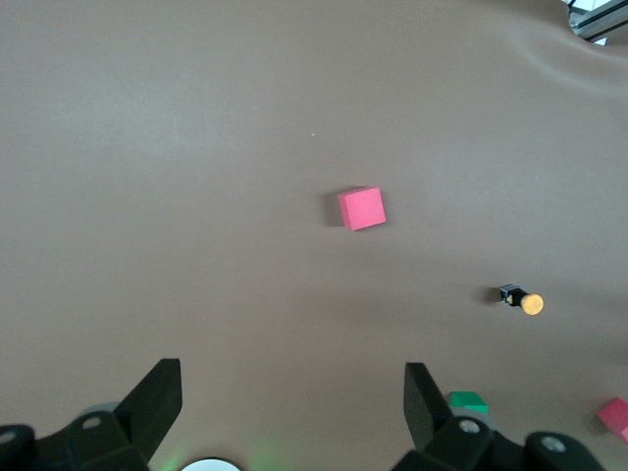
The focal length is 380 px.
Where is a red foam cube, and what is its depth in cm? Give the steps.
Location: (360, 205)
Opposite edges: (342, 212), (382, 204)
Apparent size = √((382 − 342)² + (212 − 204)²) = 41 px
Physical size ≈ 6.6 cm
Distance = focal length × physical size ÷ apparent size = 380 × 6.6 ÷ 41 = 61.2 cm
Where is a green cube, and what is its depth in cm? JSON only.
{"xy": [467, 399], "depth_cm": 74.0}
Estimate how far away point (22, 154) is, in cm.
60.7
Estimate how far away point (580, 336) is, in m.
0.782
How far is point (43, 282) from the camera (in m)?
0.642
